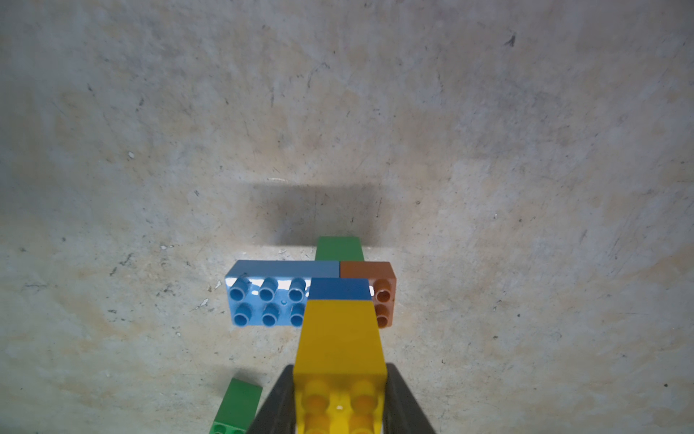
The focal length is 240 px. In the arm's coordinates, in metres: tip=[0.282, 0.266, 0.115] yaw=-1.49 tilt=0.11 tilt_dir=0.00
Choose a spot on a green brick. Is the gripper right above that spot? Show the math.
Green brick: pixel (336, 247)
Spot straight below the gripper: (344, 369)
Offset right in the image ≈ -0.005 m
Offset up in the image ≈ 0.008 m
Image right, in the arm's axes = (cos(yaw), sin(yaw)) = (cos(-1.49), sin(-1.49)) = (0.081, -0.997)
Image up, in the arm's axes = (-sin(yaw), cos(yaw)) = (0.997, 0.081)
Move = offset right × image right + offset up × image up = -0.005 × (0.081, -0.997) + 0.008 × (0.997, 0.081) = (0.008, 0.006) m
Goal = tip + move = (0.282, 0.266) + (0.008, 0.006) = (0.290, 0.272) m
Length of the move = √(0.008² + 0.006²) = 0.010 m
Lined up (within 0.02 m)? 0.010 < 0.02, so yes
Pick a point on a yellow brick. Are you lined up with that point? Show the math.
Yellow brick: pixel (341, 373)
Spot straight below the gripper: (344, 369)
Offset right in the image ≈ -0.001 m
Offset up in the image ≈ 0.009 m
Image right, in the arm's axes = (cos(yaw), sin(yaw)) = (cos(-1.49), sin(-1.49)) = (0.081, -0.997)
Image up, in the arm's axes = (-sin(yaw), cos(yaw)) = (0.997, 0.081)
Move = offset right × image right + offset up × image up = -0.001 × (0.081, -0.997) + 0.009 × (0.997, 0.081) = (0.009, 0.002) m
Goal = tip + move = (0.282, 0.266) + (0.009, 0.002) = (0.291, 0.268) m
Length of the move = √(0.009² + 0.002²) = 0.009 m
Lined up (within 0.02 m)? 0.009 < 0.02, so yes
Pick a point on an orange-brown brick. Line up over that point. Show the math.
Orange-brown brick: pixel (377, 272)
Spot straight below the gripper: (344, 369)
Offset right in the image ≈ 0.020 m
Offset up in the image ≈ 0.007 m
Image right, in the arm's axes = (cos(yaw), sin(yaw)) = (cos(-1.49), sin(-1.49)) = (0.081, -0.997)
Image up, in the arm's axes = (-sin(yaw), cos(yaw)) = (0.997, 0.081)
Move = offset right × image right + offset up × image up = 0.020 × (0.081, -0.997) + 0.007 × (0.997, 0.081) = (0.009, -0.019) m
Goal = tip + move = (0.282, 0.266) + (0.009, -0.019) = (0.291, 0.247) m
Length of the move = √(0.009² + (-0.019)²) = 0.021 m
Lined up before moving (within 0.02 m)? 0.021 ≥ 0.02, so no
